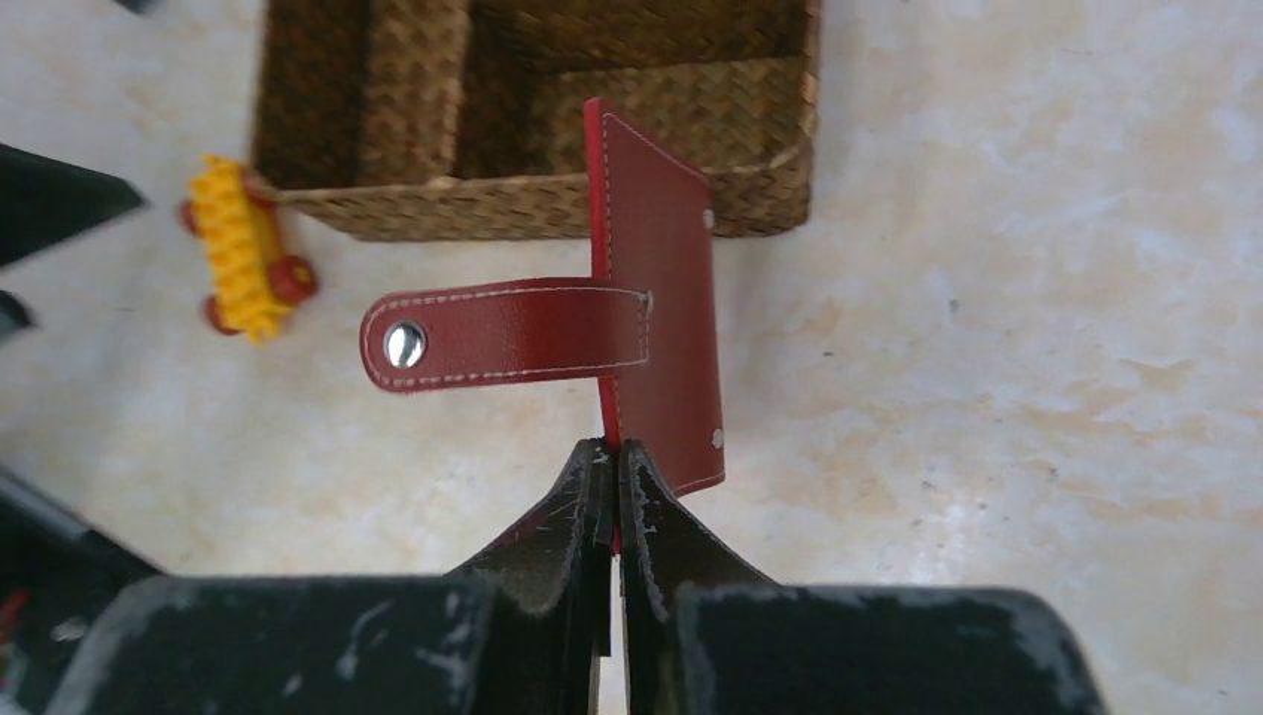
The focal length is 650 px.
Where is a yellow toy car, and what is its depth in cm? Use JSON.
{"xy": [261, 276], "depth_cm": 35.9}
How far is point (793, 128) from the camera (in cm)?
31.9
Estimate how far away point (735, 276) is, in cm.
32.1
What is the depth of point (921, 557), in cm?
28.7
